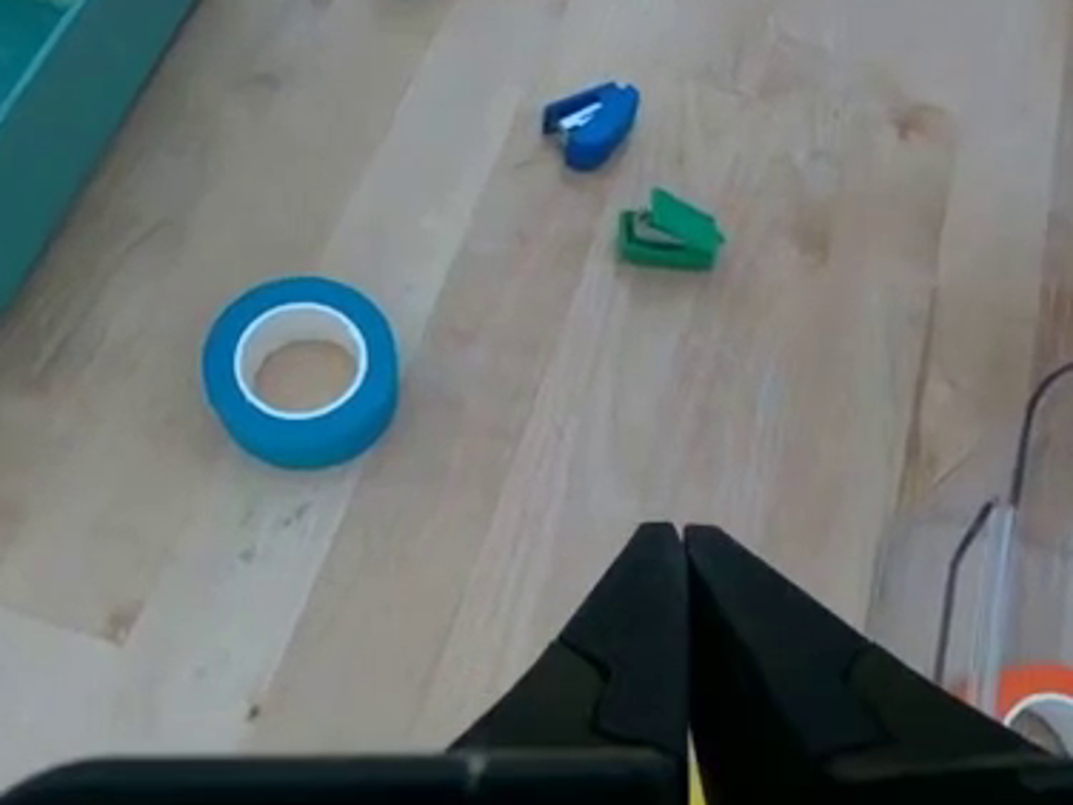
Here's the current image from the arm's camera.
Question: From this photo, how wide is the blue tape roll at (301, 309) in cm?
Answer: 6.2 cm

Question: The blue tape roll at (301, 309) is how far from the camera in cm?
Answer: 31.1 cm

